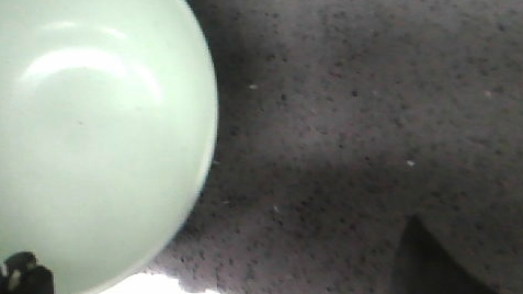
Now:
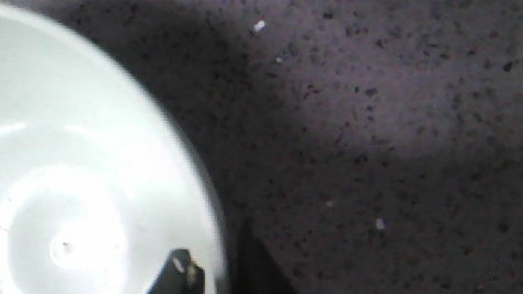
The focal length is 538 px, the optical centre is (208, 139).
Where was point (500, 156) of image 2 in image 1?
[353, 52]
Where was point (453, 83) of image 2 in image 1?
[326, 10]
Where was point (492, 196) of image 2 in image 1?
[350, 76]
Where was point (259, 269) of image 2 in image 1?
on the gripper
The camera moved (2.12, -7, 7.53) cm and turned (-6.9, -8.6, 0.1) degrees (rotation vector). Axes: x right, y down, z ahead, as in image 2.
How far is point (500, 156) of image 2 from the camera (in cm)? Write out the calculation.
Same point in image 1: (353, 52)
Lens distortion: small
With the camera's turn undone = (353, 52) rotated by (6.9, 8.6, -0.1) degrees = (449, -23)
Disparity in y = -23 - 156 = -179 px
Pixels from centre = -23 - 139 = -162 px
Depth = (focal length * move down - pixels from centre * move ahead) / disparity = (538 * (-7) - (-162) * 7.53) / (-179) = (-3766 - (-1219.86)) / (-179) = -2546.14 / (-179) = 14.2 cm
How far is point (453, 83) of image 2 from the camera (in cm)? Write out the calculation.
Same point in image 1: (326, 10)
Lens distortion: small
With the camera's turn undone = (326, 10) rotated by (6.9, 8.6, -0.1) degrees = (420, -69)
Disparity in y = -69 - 83 = -152 px
Pixels from centre = -69 - 139 = -208 px
Depth = (focal length * move down - pixels from centre * move ahead) / disparity = (538 * (-7) - (-208) * 7.53) / (-152) = (-3766 - (-1566.24)) / (-152) = -2199.76 / (-152) = 14.5 cm
